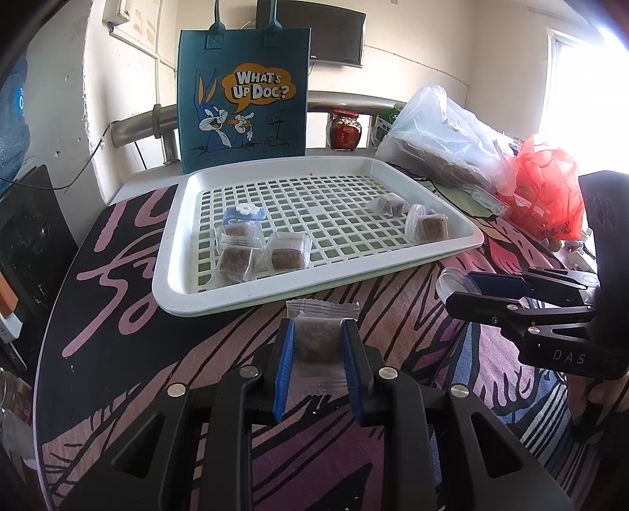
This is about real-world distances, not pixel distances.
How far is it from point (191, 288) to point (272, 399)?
0.436 ft

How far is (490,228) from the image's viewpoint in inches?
11.92

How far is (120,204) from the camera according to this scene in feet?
0.93

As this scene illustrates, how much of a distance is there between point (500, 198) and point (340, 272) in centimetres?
41.1

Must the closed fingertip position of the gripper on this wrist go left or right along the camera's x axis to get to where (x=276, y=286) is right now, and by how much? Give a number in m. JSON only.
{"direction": "left", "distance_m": 0.024}

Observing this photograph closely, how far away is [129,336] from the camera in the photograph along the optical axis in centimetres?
13.9

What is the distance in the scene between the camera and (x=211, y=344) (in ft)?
0.48

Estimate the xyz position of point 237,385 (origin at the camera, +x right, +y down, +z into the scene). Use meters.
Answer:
(-0.026, 0.040, 0.069)

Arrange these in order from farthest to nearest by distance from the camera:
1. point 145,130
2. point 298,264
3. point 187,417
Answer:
point 145,130 > point 298,264 > point 187,417

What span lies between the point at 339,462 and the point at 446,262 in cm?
21.6

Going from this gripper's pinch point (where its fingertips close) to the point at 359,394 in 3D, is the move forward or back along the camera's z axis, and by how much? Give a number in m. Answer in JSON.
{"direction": "back", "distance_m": 0.059}

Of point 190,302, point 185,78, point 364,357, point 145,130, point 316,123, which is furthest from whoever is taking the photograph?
point 316,123

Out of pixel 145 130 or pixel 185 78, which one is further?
pixel 145 130

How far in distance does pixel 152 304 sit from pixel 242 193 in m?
0.19

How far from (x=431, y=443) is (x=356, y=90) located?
1.92 m

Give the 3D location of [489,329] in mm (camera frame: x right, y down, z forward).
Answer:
(152, 57, 167)

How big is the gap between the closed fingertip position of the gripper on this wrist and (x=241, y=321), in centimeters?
6.4

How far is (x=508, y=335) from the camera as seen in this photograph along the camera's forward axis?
0.10 metres

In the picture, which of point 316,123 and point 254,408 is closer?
point 254,408

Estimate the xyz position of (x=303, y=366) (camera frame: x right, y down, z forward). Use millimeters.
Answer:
(-6, 52, 115)

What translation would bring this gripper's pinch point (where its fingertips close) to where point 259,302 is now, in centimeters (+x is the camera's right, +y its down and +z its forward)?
(-3.3, -1.2, 1.0)

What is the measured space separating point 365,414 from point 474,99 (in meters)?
2.72

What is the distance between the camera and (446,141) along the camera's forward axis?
0.42 metres

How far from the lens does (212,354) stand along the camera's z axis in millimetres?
143

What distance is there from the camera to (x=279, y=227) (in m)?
0.24

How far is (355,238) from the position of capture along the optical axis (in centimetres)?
23.2

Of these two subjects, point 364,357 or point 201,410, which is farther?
point 364,357
